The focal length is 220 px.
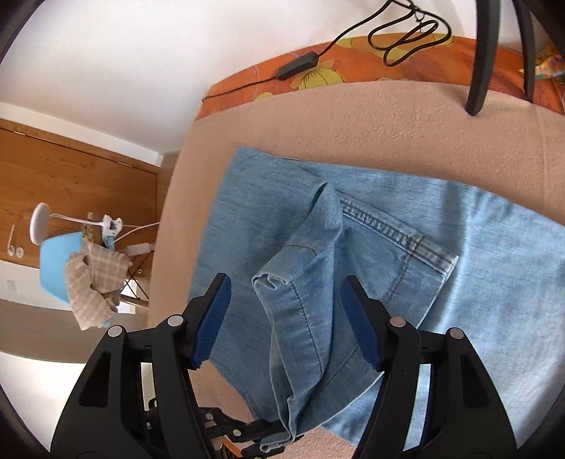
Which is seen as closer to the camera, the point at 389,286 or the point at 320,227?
the point at 389,286

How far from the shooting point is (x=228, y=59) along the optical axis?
276 millimetres

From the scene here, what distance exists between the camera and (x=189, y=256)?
0.981 ft

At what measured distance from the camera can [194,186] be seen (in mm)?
318

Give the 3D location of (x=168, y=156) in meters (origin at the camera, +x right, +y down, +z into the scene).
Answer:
(-0.793, -0.470, 1.306)

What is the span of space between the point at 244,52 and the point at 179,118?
17.04 inches

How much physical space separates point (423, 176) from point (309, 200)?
0.297ft

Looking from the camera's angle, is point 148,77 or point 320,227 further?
point 148,77

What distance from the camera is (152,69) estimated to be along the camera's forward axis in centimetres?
30.3

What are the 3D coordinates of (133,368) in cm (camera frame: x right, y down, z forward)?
(-5.5, 5.2, 5.3)

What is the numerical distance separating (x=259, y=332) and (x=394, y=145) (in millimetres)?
196

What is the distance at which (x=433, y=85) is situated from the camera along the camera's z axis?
0.13m

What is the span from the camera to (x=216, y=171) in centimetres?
28.3

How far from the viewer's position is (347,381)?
0.12 meters

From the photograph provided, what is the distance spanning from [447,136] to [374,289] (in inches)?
4.90

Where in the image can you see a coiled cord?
[406,39]

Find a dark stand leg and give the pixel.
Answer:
(480, 71)

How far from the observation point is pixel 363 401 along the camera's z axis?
0.367ft

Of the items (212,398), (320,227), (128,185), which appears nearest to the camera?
(320,227)
